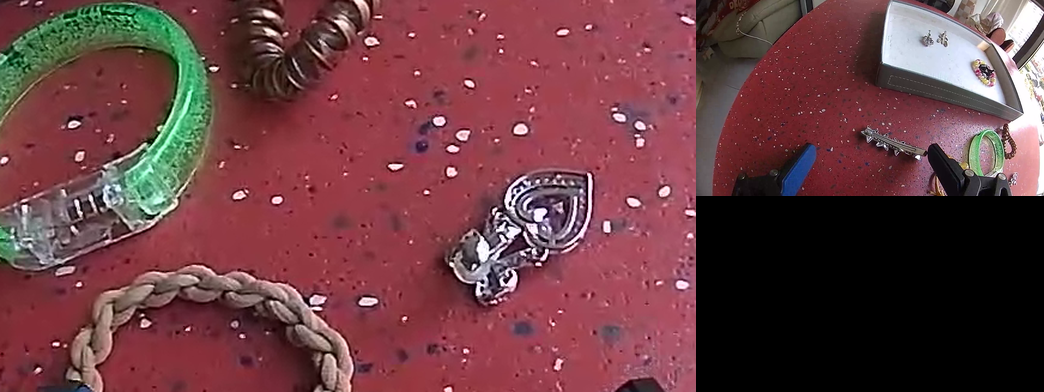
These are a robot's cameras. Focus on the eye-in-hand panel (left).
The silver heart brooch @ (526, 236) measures 1.6cm across.
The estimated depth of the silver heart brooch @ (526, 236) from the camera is 14.3cm.
